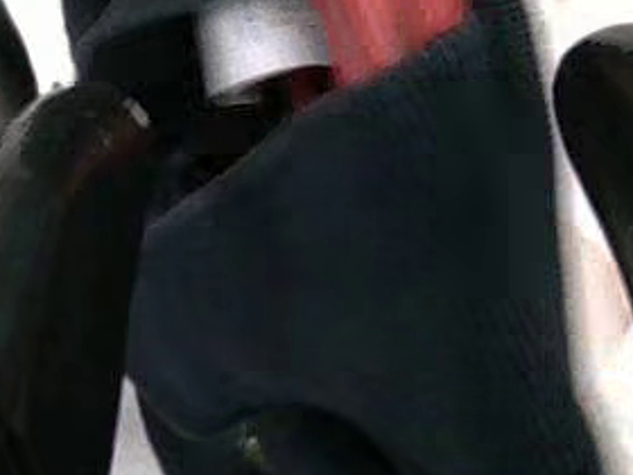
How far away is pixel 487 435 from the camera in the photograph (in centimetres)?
10.4

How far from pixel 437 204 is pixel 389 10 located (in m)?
0.022

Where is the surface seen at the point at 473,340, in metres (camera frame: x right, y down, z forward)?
(0.017, 0.011, 0.101)

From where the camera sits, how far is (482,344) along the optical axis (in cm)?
10.0

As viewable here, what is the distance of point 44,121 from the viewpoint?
8.1 cm

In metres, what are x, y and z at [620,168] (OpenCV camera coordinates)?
(0.030, -0.007, 0.091)

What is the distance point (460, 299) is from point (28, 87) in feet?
1.180

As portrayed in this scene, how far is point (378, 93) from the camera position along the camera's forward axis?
89 mm

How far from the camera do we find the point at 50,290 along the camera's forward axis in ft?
0.215

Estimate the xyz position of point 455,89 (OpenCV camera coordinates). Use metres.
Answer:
(0.013, -0.014, 0.087)

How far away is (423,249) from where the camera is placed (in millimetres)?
100

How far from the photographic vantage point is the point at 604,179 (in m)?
0.095

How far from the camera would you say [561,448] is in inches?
4.08

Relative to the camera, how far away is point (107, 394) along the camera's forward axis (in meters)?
0.078
